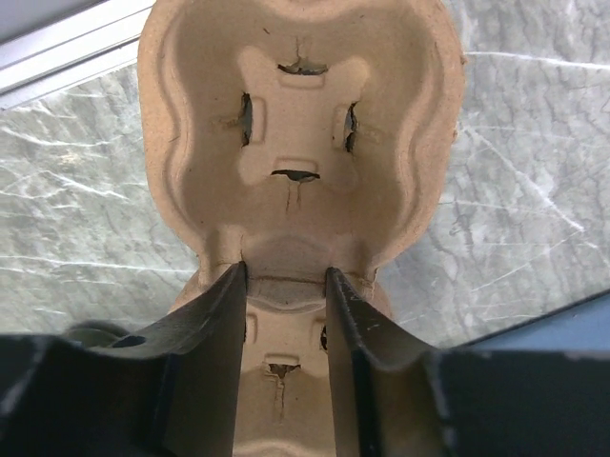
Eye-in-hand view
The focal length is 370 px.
Input: Given the gripper's current pointing direction, how far ahead of the fingertips is the brown cup carrier?
Output: 5 cm
